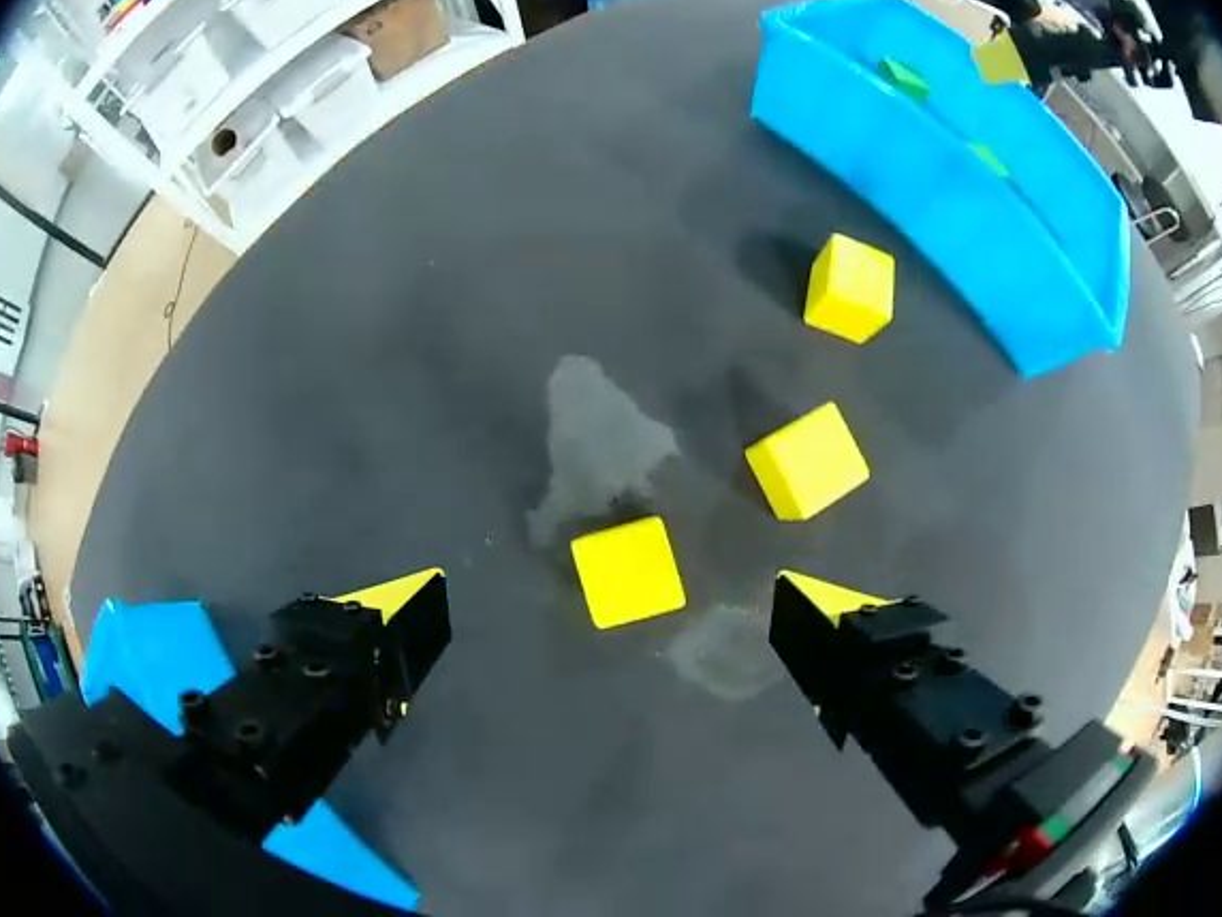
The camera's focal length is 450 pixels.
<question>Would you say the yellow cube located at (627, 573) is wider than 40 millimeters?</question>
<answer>No.</answer>
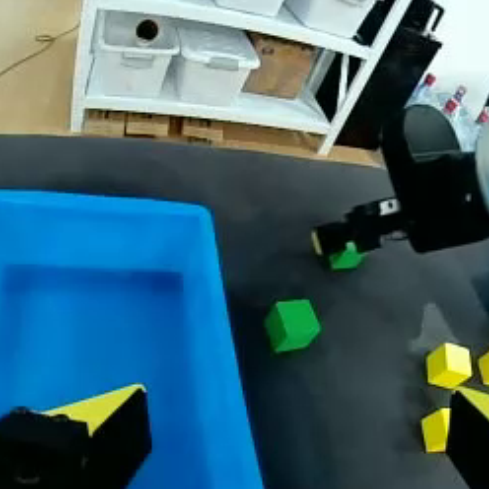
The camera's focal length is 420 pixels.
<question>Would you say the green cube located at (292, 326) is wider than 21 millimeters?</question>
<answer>Yes.</answer>
